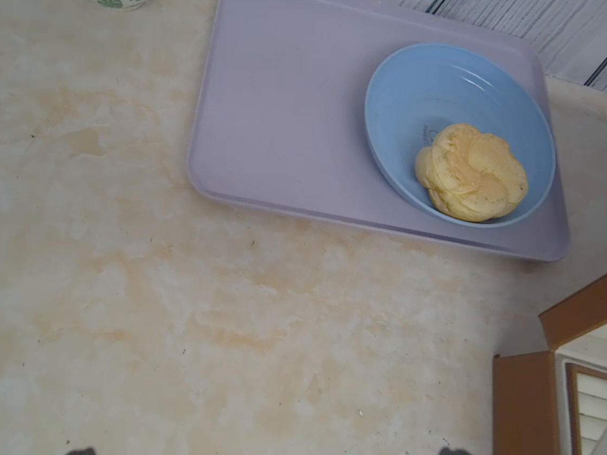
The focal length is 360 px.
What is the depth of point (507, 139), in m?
0.380
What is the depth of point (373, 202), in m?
0.338
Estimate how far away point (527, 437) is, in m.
0.257
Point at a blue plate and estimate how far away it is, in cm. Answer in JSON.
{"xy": [434, 86], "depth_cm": 38.5}
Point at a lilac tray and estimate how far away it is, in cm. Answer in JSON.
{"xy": [281, 156], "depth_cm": 33.9}
